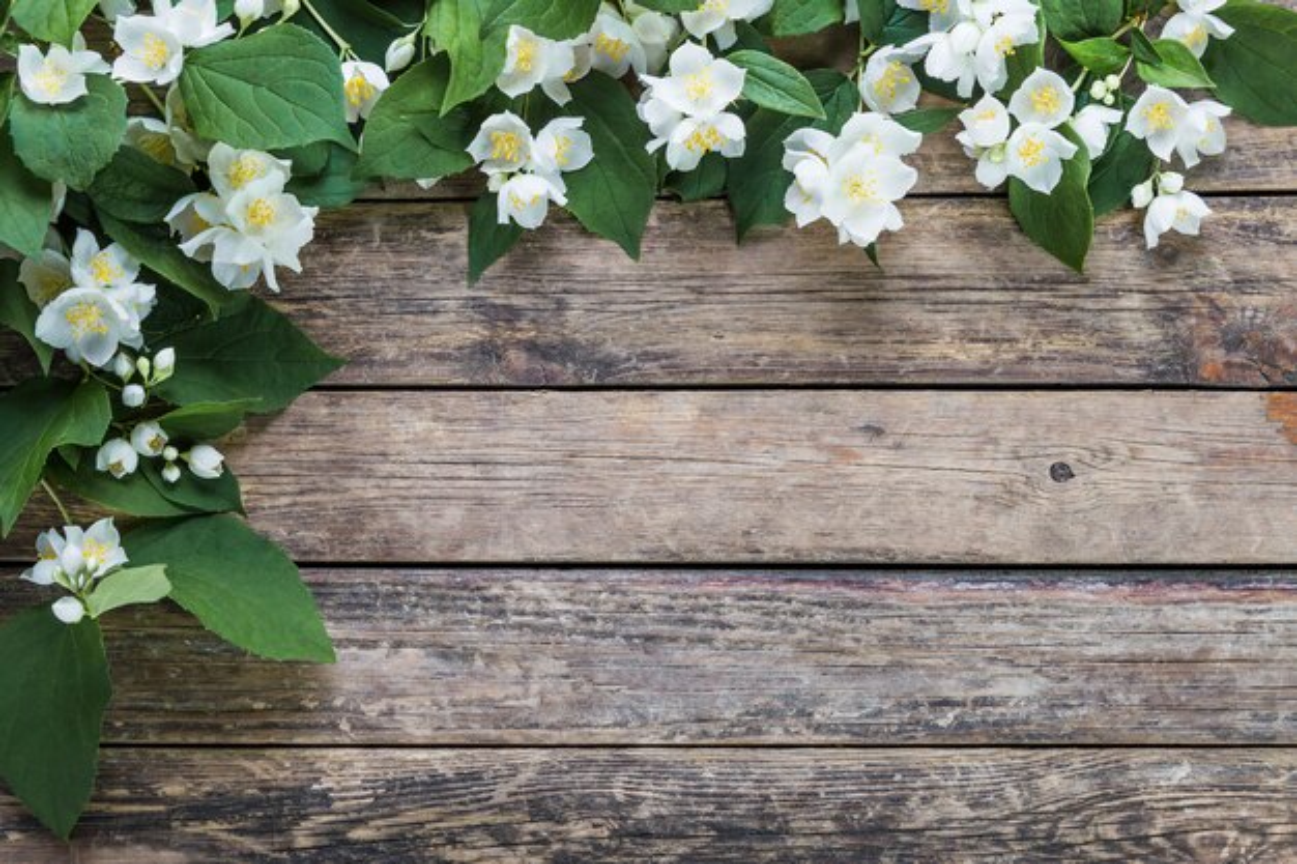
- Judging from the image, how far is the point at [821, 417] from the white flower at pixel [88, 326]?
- I'd say 26.7 centimeters.
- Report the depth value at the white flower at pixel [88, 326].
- Its depth is about 81.1 centimeters.
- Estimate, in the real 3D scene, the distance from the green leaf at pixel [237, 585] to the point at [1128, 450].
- Somewhere around 33.1 centimeters.
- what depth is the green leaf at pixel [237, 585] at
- Around 83.6 centimeters.
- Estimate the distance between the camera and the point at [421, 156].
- I'd say 82.6 centimeters.
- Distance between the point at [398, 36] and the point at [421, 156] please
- About 4.6 centimeters, straight-line.
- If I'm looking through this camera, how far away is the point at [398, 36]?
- About 83.6 centimeters from the camera.
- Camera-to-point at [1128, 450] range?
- Its depth is about 85.8 centimeters.
